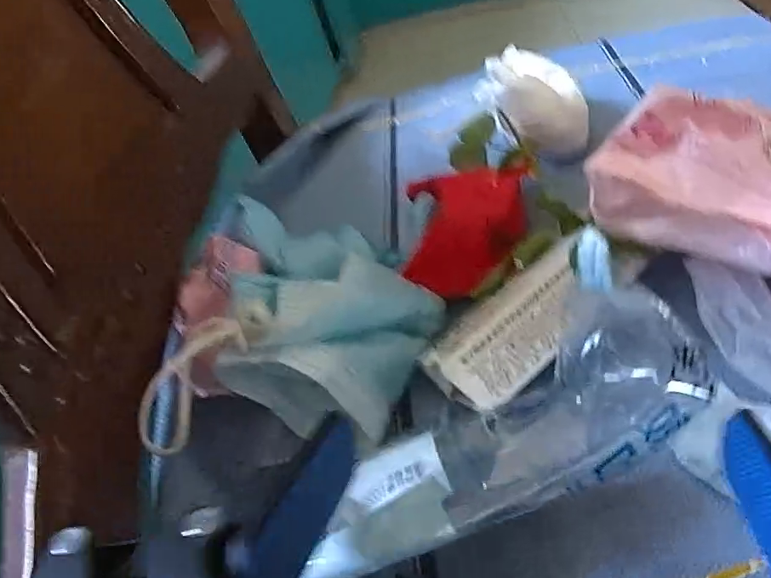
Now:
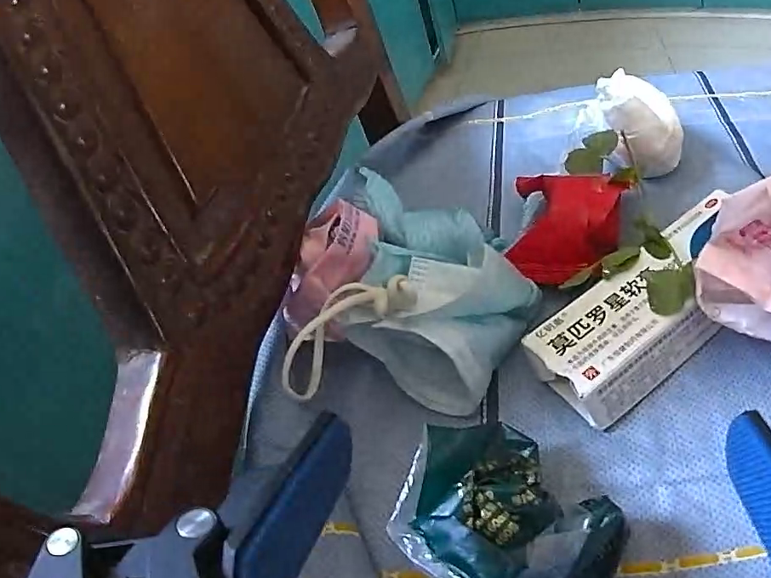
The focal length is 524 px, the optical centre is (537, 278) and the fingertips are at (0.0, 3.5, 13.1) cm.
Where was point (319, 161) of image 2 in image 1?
[190, 198]
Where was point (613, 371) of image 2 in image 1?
[527, 375]
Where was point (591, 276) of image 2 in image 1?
[503, 275]
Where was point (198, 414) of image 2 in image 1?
[85, 503]
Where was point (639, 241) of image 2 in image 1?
[553, 227]
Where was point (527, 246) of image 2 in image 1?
[424, 256]
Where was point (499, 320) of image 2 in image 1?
[387, 337]
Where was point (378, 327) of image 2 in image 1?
[247, 365]
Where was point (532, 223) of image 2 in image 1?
[426, 230]
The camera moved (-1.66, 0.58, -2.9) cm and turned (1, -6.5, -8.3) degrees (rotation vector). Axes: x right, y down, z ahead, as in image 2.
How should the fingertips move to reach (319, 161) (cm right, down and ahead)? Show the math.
Match in image 1: (190, 198)
Lens distortion: too large to triangulate
Depth by eye: about 24.8 cm
Right of the camera: about -11.2 cm
Down from the camera: about -6.0 cm
Offset = (right, down, depth) - fingertips = (-11.2, -6.0, 24.8) - (0.0, 3.5, 13.1) = (-11.2, -9.5, 11.7) cm
If I closed now, would that point be between the fingertips? no
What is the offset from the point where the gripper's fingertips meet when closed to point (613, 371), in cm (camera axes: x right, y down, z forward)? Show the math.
Match in image 1: (527, 375)
Lens distortion: small
Corrected for the turn = (527, 375) rotated by (-1, 6.5, 8.3) degrees = (572, 387)
Parallax in x = 572 - 613 = -41 px
Pixels from centre = 572 - 537 = 35 px
Depth = (focal length * move right - pixels from centre * move ahead) / parallax = (524 * (-1.66) - 35 * (-2.9)) / (-41) = (-869.84 - (-101.5)) / (-41) = -768.34 / (-41) = 18.7 cm
Right of the camera = (x - centre x) * depth / focal length = (613 - 537) * 18.7 / 524 = 2.7 cm
Down from the camera = (y - centre y) * depth / focal length = (371 - 278) * 18.7 / 524 = 3.3 cm
Offset = (right, down, depth) - fingertips = (2.7, 3.3, 18.7) - (0.0, 3.5, 13.1) = (2.7, -0.2, 5.6) cm
If I closed now, would that point be between the fingertips? no
